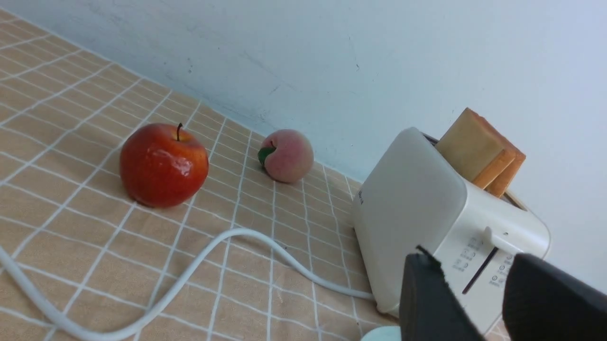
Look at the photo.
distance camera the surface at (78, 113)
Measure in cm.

About 48.2 cm

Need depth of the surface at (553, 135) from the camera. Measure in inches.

About 31.4 in

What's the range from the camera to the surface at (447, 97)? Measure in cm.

About 75.8 cm

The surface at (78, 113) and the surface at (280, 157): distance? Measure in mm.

About 247 mm

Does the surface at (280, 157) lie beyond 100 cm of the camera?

Nope

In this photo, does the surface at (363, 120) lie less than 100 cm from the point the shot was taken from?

Yep

